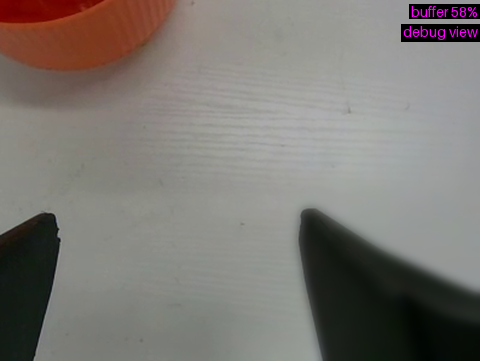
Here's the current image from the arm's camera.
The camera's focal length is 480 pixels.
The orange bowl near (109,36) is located 13.6 centimetres from the end effector's fingertips.
